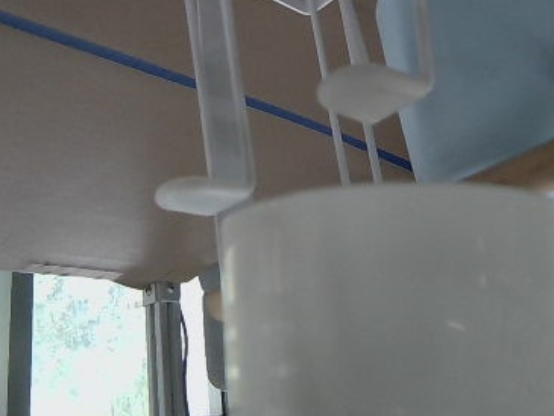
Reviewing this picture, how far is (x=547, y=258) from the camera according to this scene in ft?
0.38

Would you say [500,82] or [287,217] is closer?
[287,217]

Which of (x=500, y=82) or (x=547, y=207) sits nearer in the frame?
(x=547, y=207)

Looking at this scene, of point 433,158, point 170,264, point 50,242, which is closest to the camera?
point 433,158

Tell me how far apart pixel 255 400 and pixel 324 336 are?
1.9cm

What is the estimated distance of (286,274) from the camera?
11.6cm

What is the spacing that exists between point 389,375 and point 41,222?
573mm

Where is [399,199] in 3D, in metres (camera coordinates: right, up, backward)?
(0.019, 0.001, -0.108)

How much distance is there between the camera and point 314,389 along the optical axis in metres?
0.11

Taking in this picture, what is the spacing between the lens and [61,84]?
43.1 cm

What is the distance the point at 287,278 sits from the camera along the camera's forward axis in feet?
0.38

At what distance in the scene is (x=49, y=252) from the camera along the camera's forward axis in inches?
28.11

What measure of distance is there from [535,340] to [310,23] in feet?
1.03

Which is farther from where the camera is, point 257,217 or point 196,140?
point 196,140

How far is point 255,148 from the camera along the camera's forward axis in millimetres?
546

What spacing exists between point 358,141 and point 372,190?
44.9 cm

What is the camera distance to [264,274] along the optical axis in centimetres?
11.9

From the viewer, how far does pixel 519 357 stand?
0.360ft

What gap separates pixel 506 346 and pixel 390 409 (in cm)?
2.1

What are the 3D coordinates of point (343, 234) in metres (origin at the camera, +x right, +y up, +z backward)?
(0.010, -0.004, -0.110)

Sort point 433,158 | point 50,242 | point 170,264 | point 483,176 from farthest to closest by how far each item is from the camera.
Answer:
point 170,264 > point 50,242 > point 433,158 > point 483,176

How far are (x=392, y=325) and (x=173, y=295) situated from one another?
75.9 cm

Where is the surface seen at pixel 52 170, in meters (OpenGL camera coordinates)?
(-0.167, 0.029, -0.542)
